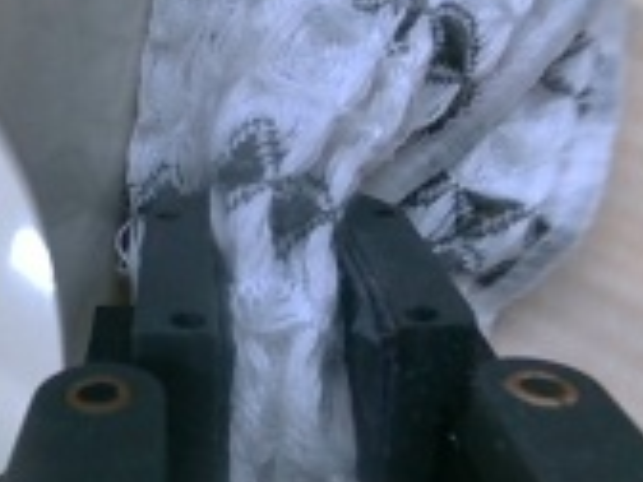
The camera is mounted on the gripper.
**Camera-to-surface at (x=465, y=28) range? Round it.**
Estimated at 10cm.

**Give me the depth of the surface at (x=533, y=273). Round it.**
I'd estimate 11cm.

**How far away from the viewer does the surface at (x=357, y=338) sit? Round it.**
About 8cm.

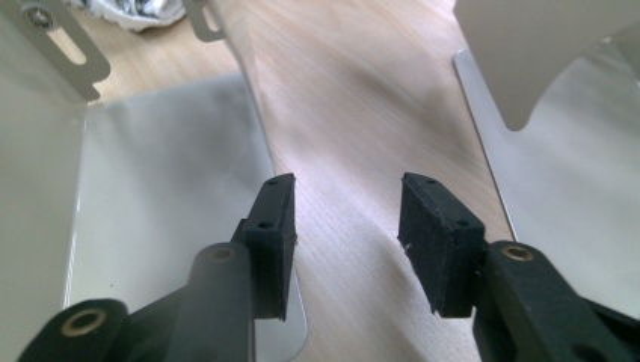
**Camera-to-surface at (x=562, y=107) range? Round it.**
Estimated at 16cm.

**Give me the depth of the surface at (x=360, y=335). Round it.**
I'd estimate 11cm.

**How far away from the viewer does the surface at (x=375, y=77) sit? Round it.**
About 17cm.

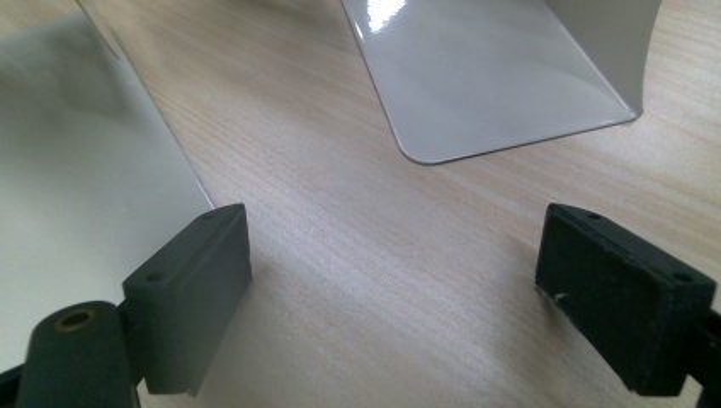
**Camera-to-surface at (x=337, y=340) range? Round it.**
Estimated at 9cm.

**Give me the depth of the surface at (x=325, y=121). Round it.**
I'd estimate 13cm.

**How far away from the viewer does the surface at (x=272, y=296) sit? Round it.**
About 10cm.

